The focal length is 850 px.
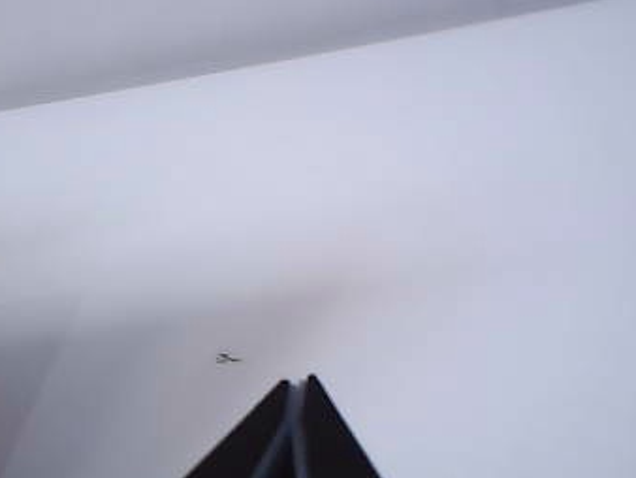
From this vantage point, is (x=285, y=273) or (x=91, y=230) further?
(x=91, y=230)

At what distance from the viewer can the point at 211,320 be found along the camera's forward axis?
0.322 metres

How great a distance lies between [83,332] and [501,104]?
235 mm

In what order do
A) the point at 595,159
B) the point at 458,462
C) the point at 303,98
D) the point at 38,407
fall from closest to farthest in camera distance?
the point at 458,462
the point at 38,407
the point at 595,159
the point at 303,98

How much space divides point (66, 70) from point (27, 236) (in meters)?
0.205

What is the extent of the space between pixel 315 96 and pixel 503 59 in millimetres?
108

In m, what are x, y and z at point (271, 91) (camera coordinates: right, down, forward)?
(-0.027, -0.087, 0.507)

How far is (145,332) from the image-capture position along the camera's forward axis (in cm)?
32.3

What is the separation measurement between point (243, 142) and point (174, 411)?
0.201m

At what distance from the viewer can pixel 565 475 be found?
231mm

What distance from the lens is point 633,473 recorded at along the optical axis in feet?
0.748

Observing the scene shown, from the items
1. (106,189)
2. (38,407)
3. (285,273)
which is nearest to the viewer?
(38,407)

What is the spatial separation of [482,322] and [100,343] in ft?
0.465

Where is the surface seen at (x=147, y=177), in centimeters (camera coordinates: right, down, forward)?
(-8.6, -3.1, 43.8)

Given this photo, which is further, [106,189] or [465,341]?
[106,189]

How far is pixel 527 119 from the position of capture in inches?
16.34

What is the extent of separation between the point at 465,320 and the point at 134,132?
0.267 metres

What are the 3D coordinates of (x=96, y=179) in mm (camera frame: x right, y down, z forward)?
(-114, -31, 447)

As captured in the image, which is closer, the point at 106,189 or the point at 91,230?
the point at 91,230

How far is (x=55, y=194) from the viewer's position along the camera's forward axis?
0.440 metres

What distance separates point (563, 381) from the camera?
262 millimetres

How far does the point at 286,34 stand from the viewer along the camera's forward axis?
0.565 metres

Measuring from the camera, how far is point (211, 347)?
1.011 feet
